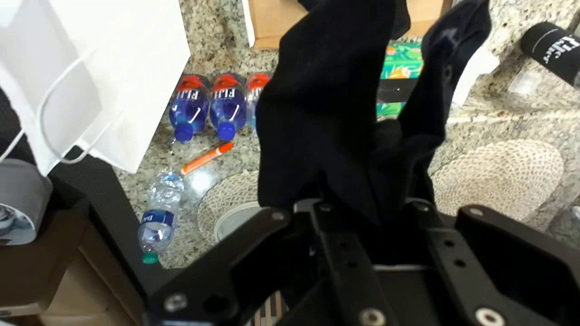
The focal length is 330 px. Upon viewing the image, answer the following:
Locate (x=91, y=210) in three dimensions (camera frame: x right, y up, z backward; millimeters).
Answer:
(-1313, -306, -2174)

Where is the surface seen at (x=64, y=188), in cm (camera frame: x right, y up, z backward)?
(-138.9, -14.9, -202.6)

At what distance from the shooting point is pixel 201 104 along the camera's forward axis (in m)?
0.623

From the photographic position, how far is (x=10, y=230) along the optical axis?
1.847m

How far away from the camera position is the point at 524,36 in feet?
2.302

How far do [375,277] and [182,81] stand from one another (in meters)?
0.649

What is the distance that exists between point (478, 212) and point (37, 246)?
2.344 meters

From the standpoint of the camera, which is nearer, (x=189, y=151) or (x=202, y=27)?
(x=202, y=27)

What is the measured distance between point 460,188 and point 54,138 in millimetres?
848

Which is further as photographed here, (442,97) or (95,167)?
(95,167)

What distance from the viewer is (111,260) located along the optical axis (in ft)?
7.851

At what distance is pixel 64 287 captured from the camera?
77.77 inches

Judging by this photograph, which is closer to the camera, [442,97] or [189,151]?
[442,97]

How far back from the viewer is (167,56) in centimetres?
54.4

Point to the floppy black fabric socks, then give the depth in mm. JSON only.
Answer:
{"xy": [316, 104], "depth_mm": 141}

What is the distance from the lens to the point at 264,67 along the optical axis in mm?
701

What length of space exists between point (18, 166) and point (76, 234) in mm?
491

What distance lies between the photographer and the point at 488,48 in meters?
0.718
